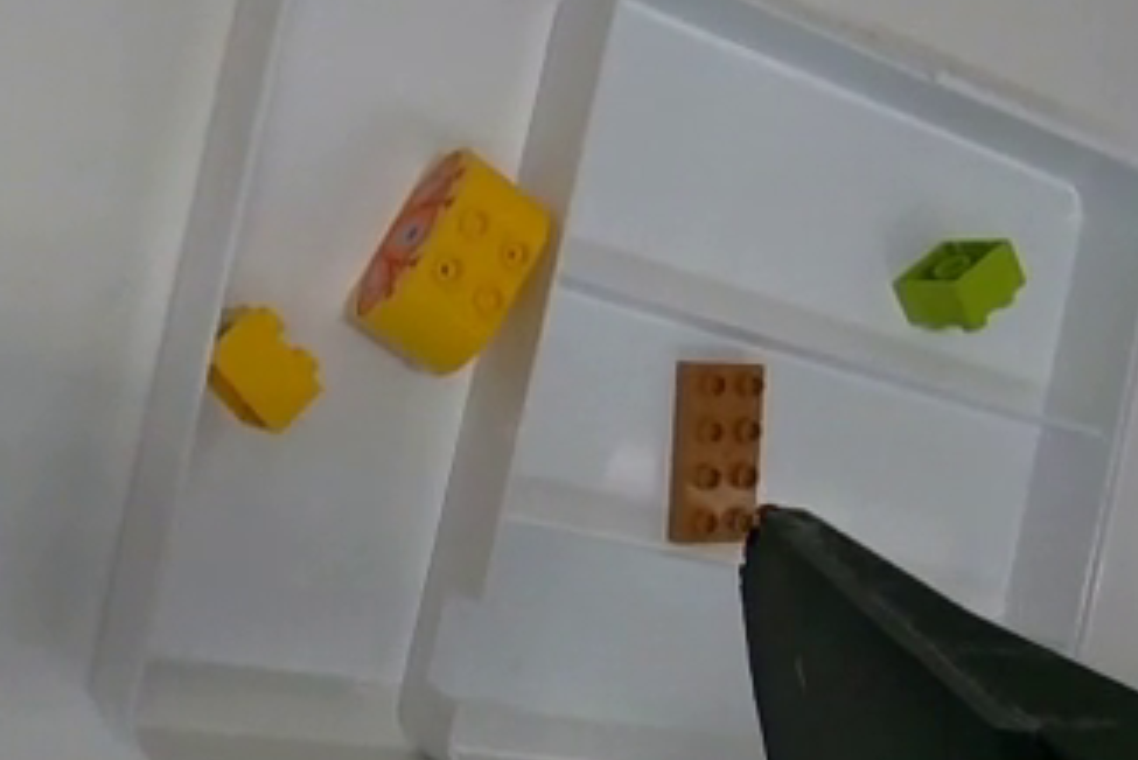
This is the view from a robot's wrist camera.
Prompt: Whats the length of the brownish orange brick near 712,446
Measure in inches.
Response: 2.5 inches

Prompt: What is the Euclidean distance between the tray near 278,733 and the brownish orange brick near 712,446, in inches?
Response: 7.0 inches

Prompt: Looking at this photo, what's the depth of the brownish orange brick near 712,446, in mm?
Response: 480 millimeters

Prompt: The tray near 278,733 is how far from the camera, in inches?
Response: 16.8 inches

